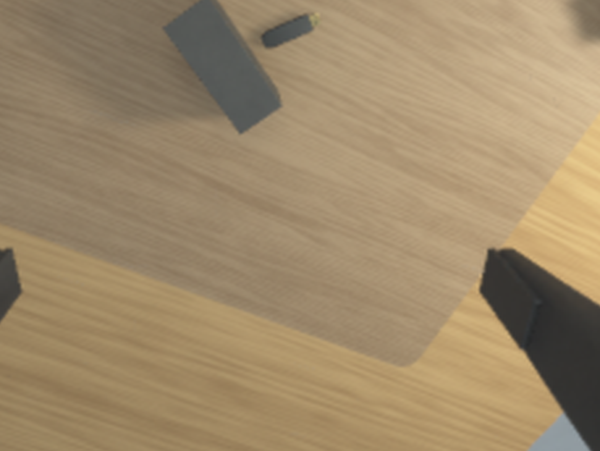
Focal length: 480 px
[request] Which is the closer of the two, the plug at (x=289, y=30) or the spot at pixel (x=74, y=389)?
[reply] The plug at (x=289, y=30).
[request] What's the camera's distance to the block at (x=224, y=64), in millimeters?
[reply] 297mm.
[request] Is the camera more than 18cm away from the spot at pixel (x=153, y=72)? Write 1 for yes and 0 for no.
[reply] 1
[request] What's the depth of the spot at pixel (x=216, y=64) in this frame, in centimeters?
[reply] 29.6cm.
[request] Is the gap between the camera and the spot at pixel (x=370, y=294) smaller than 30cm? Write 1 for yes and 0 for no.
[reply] 0
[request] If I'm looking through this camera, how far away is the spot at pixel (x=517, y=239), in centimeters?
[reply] 44.1cm.
